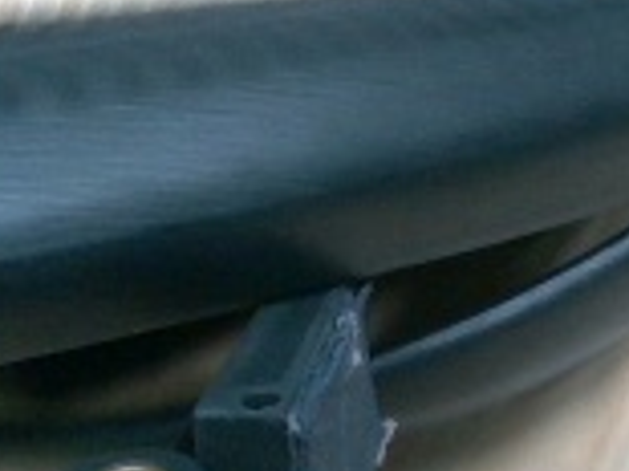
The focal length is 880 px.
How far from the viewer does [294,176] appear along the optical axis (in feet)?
0.297

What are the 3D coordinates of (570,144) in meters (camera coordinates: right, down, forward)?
(0.030, -0.011, 0.101)

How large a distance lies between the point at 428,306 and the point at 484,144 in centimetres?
3.5

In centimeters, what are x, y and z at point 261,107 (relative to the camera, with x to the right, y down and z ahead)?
(-0.5, -1.3, 9.1)

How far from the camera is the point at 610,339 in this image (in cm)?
15.3

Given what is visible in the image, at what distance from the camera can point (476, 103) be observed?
0.096 metres

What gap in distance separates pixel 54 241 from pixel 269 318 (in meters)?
0.022

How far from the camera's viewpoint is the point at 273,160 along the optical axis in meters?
0.090

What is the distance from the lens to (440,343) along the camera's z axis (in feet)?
0.409

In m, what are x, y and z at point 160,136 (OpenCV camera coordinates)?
(-0.014, -0.009, 0.089)

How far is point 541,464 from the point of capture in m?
0.158

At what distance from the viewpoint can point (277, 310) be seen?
3.81 inches

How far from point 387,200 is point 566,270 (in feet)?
0.167

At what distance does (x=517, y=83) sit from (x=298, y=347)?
39mm

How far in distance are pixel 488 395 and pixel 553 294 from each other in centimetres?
2.2

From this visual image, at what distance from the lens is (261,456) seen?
7.3cm

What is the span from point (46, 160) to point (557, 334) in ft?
0.276

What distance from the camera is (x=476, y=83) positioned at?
9.7 centimetres
